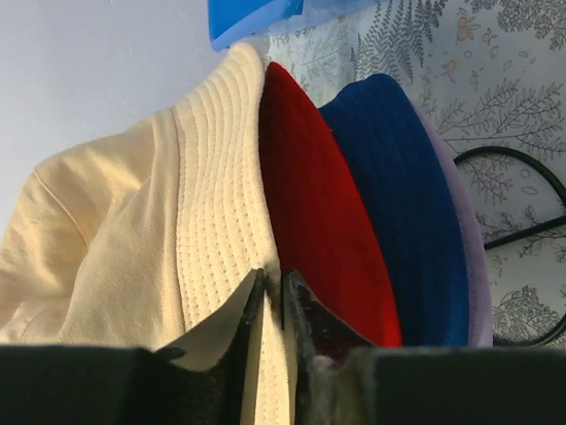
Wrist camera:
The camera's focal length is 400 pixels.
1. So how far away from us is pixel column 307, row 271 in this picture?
0.166 m
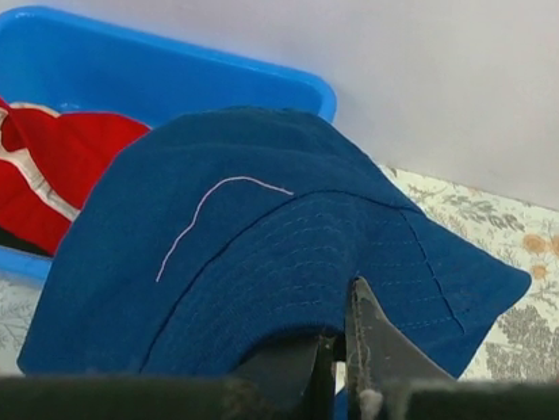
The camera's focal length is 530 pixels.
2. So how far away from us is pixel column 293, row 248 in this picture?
0.137 m
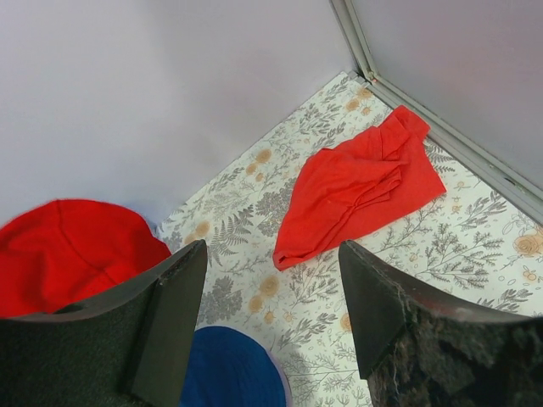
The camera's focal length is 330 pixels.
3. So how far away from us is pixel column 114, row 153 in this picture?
0.668 m
